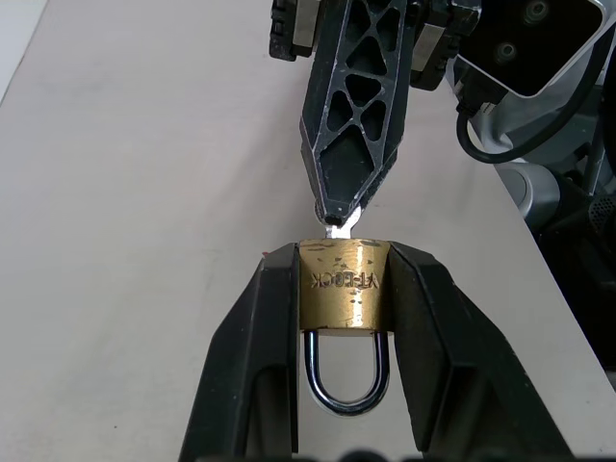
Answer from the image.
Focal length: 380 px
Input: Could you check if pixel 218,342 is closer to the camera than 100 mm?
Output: Yes
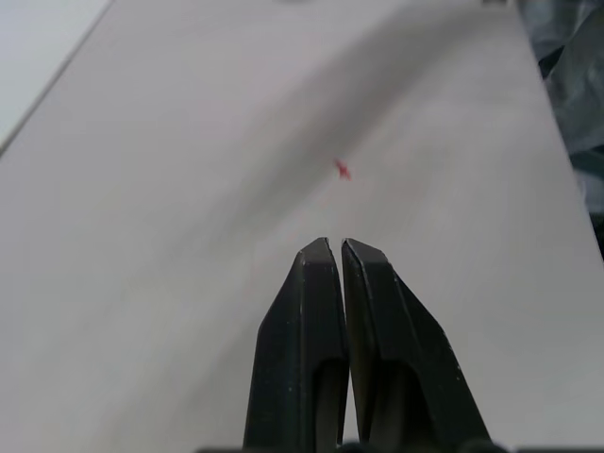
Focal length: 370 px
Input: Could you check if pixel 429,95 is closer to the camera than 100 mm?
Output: No
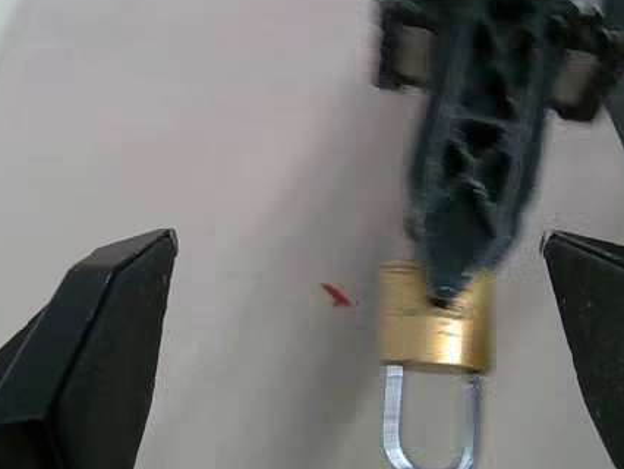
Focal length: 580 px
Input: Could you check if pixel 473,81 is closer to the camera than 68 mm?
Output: No
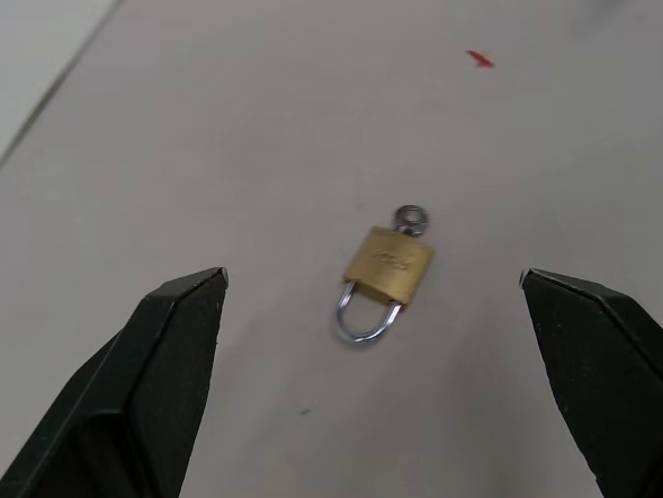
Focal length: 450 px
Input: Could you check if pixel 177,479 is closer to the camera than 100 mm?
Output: Yes
